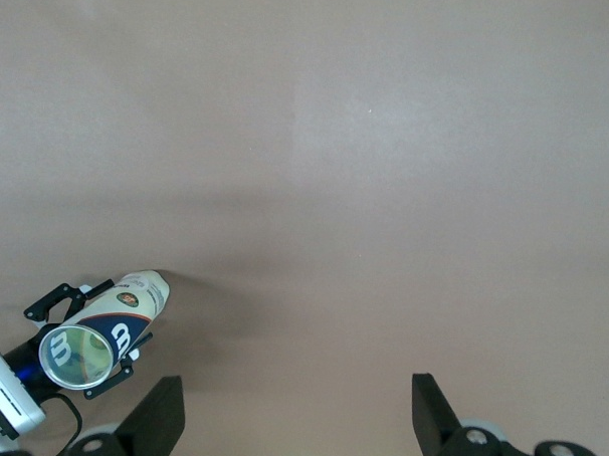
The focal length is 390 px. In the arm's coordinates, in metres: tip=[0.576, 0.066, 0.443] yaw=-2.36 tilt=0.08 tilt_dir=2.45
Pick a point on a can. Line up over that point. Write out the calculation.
Can: at (102, 333)
Going straight down, the gripper lands at: (311, 221)
Gap right in the image ≈ -0.227 m
Gap up in the image ≈ -0.091 m
Image right, in the arm's axes = (cos(yaw), sin(yaw)) = (cos(-2.36), sin(-2.36)) = (-0.710, -0.704)
Image up, in the arm's axes = (-sin(yaw), cos(yaw)) = (0.704, -0.710)
Move = gap right · image right + gap up · image up = -0.227 · (-0.710, -0.704) + (-0.091) · (0.704, -0.710) = (0.097, 0.224) m
New position = tip + move = (0.576, 0.066) + (0.097, 0.224) = (0.673, 0.290) m
Length of the move = √(0.097² + 0.224²) = 0.244 m
Lined up before moving (within 0.02 m)? 0.244 ≥ 0.02, so no
